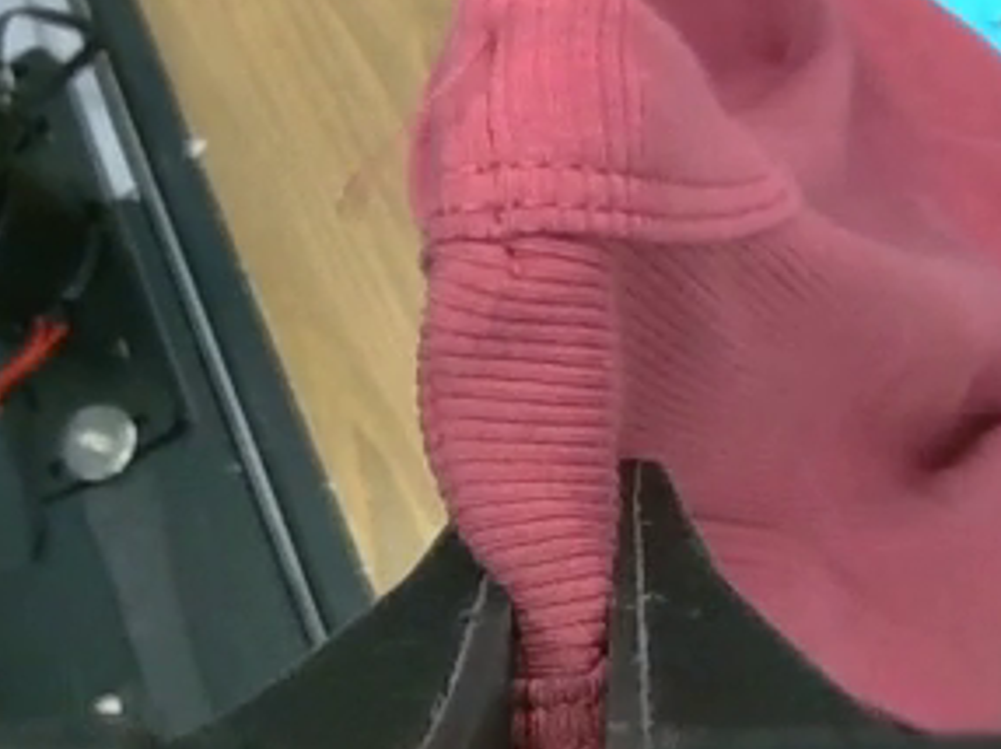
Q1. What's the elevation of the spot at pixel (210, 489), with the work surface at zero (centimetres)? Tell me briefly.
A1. It's 0.0 cm up.

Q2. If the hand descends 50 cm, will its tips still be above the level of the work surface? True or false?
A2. False.

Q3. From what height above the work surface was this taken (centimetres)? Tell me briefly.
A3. The camera is at 45.9 cm.

